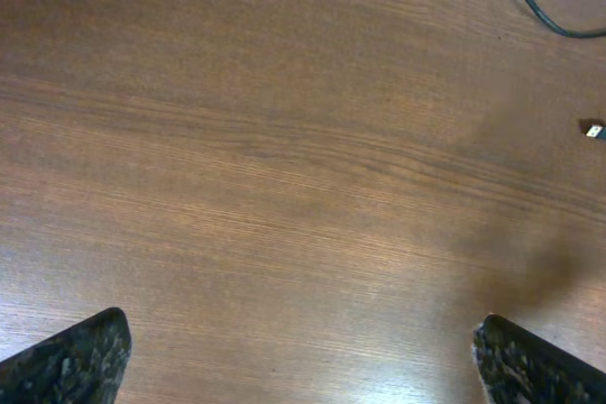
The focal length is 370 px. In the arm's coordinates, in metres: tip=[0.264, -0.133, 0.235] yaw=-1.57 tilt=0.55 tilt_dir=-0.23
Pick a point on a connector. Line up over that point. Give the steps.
Connector: pixel (600, 132)
Where the gripper would land: (272, 259)
Offset right in the image ≈ 0.349 m
Offset up in the image ≈ 0.136 m
Image right, in the arm's axes = (cos(yaw), sin(yaw)) = (cos(-1.57), sin(-1.57)) = (0.001, -1.000)
Image up, in the arm's axes = (-sin(yaw), cos(yaw)) = (1.000, 0.001)
Move = offset right × image right + offset up × image up = 0.349 × (0.001, -1.000) + 0.136 × (1.000, 0.001) = (0.136, -0.349) m
Goal = tip + move = (0.264, -0.133) + (0.136, -0.349) = (0.400, -0.482) m
Length of the move = √(0.136² + (-0.349)²) = 0.375 m
Lined up before the move (within 0.02 m)? 0.375 ≥ 0.02, so no
